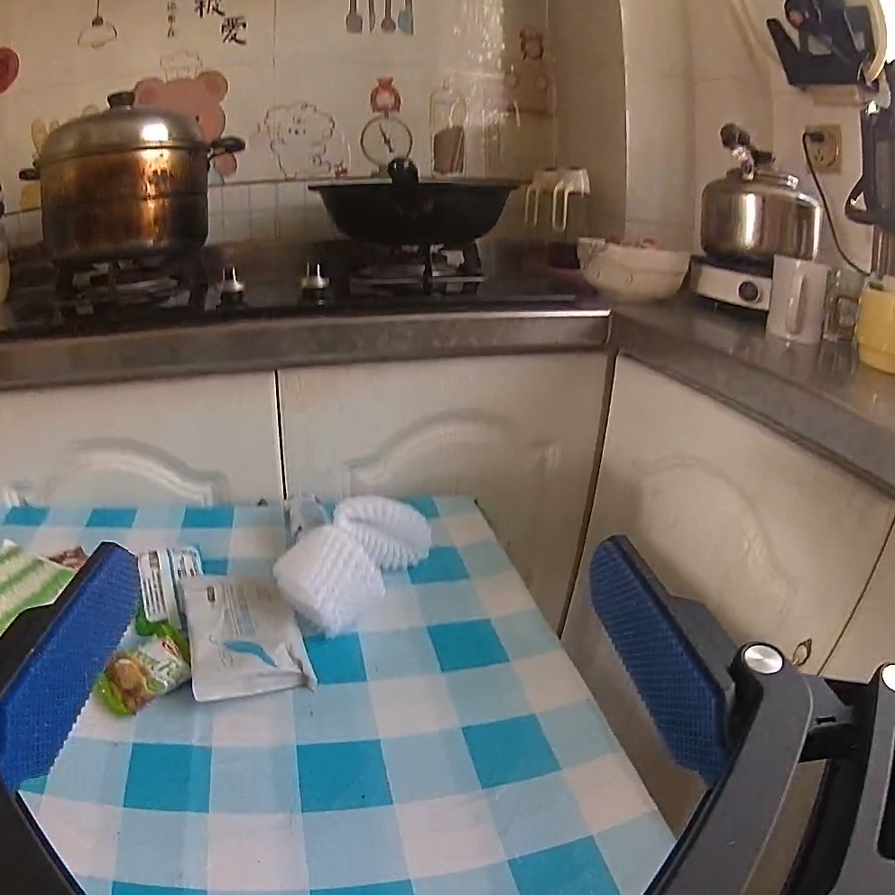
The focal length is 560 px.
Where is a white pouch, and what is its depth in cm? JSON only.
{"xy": [248, 650], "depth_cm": 36.8}
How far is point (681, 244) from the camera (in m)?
0.920
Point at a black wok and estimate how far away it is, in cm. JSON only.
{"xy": [399, 209], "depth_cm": 70.7}
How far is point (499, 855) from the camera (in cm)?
22.9
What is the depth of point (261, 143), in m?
0.974
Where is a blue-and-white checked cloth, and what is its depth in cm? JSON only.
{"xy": [444, 804], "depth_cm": 26.9}
